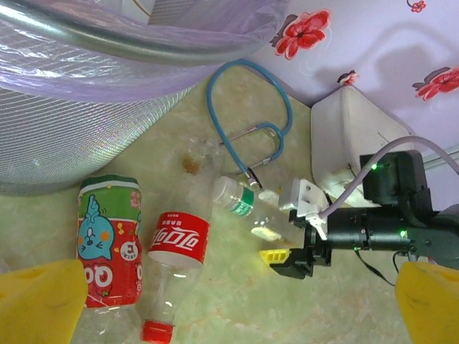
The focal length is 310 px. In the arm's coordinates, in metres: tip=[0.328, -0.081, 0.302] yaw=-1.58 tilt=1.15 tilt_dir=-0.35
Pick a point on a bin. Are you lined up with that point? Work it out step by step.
Bin: pixel (62, 127)
Spot straight below the gripper: (58, 309)
Offset right in the picture ≈ -0.054 m
Offset up in the picture ≈ 0.090 m
Picture right, in the arm's axes = (cos(yaw), sin(yaw)) = (cos(-1.58), sin(-1.58)) = (-0.009, -1.000)
Picture up, in the arm's axes = (-sin(yaw), cos(yaw)) = (1.000, -0.009)
Move = offset right × picture right + offset up × picture up = -0.054 × (-0.009, -1.000) + 0.090 × (1.000, -0.009) = (0.090, 0.053) m
Target = tip + move = (0.328, -0.081) + (0.090, 0.053) = (0.418, -0.028) m
Length of the move = √(0.090² + 0.053²) = 0.104 m
Lined up (within 0.02 m)? 0.104 ≥ 0.02, so no
